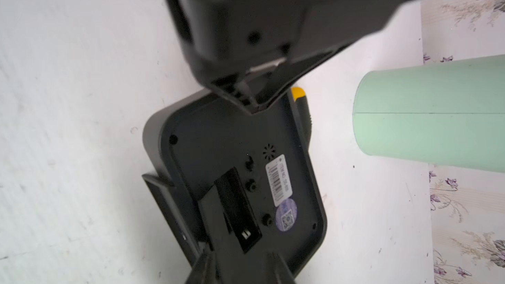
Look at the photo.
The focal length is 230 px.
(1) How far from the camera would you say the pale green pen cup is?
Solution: About 200 mm.
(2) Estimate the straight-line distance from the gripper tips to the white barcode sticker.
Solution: approx 81 mm
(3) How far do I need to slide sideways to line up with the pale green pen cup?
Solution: Just about 206 mm right.
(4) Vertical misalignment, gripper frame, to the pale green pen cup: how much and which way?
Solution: Just 13 mm up.
